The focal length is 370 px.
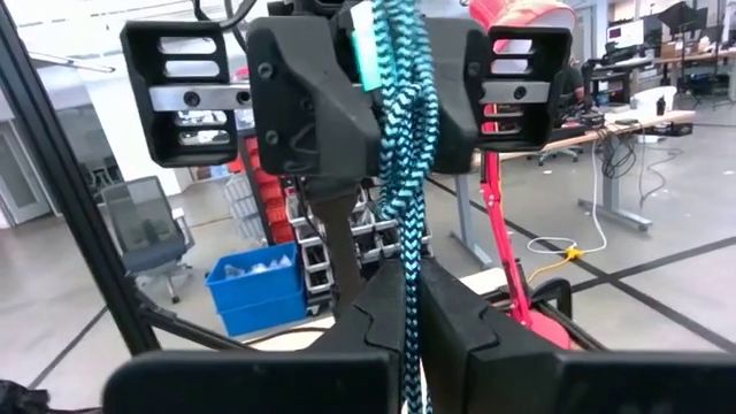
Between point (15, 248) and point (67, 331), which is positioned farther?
point (15, 248)

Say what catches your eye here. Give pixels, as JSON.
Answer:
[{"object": "teal braided USB cable", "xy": [401, 173]}]

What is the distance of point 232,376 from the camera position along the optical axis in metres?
0.04

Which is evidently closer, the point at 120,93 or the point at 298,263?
the point at 298,263

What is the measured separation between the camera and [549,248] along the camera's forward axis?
2744 millimetres

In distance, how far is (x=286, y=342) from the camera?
2.715ft

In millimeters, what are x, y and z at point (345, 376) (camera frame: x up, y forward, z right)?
(-16, 35, -2)

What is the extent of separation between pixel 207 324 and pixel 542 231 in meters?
2.63

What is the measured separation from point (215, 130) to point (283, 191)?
261.3cm

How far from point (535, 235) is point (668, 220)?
3.125 feet

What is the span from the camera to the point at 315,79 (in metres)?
0.12

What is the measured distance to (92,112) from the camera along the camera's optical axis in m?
4.70

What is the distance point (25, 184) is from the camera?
17.017ft

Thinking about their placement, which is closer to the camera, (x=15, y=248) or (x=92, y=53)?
(x=92, y=53)

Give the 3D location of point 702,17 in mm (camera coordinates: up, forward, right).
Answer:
(2461, 4732, 4239)

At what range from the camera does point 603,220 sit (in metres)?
2.95

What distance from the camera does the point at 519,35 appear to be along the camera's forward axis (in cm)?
16.1

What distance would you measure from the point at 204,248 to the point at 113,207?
100.3cm
